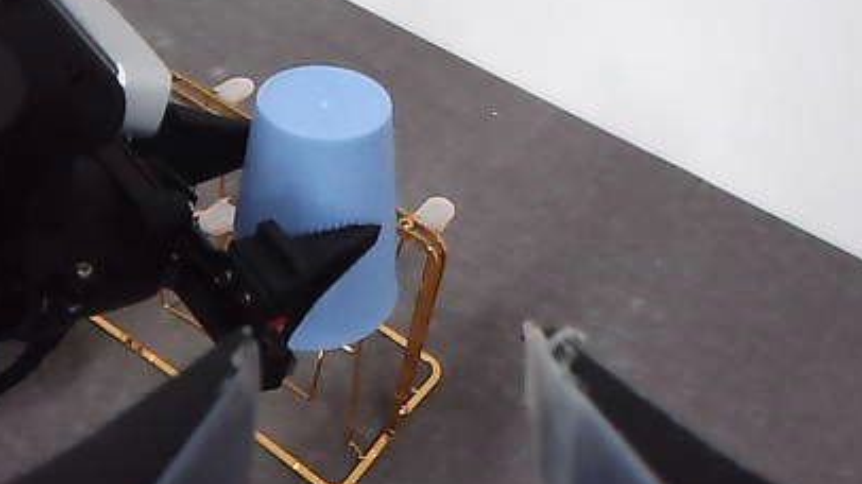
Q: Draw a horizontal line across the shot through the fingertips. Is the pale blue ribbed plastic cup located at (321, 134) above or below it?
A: above
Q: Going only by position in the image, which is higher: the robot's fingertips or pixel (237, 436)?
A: the robot's fingertips
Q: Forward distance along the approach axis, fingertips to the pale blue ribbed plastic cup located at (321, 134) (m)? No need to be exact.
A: about 0.22m
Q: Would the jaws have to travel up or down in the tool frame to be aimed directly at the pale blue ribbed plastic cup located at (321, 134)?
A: down
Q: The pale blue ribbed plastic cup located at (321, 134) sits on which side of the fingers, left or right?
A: left
